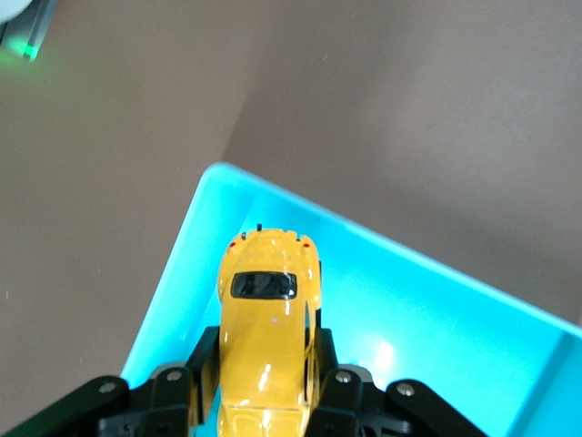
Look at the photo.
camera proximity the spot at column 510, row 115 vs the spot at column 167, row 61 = the spot at column 510, row 115
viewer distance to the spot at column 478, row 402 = 29.7cm
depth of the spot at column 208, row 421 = 28.9cm
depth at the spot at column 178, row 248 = 22.8cm
